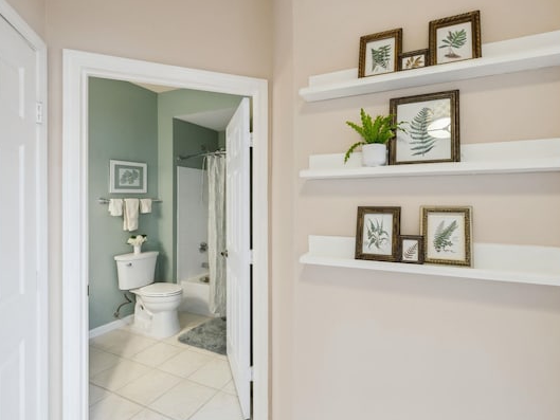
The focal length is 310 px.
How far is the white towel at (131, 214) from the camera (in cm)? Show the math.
Opposite edges: (131, 198), (131, 231)
Actual span ≈ 36.4 cm
Span in the image = 231 − 198 = 33 px
Depth = focal length × actual span ÷ span in the image = 310 × 36.4 ÷ 33 = 341.9 cm
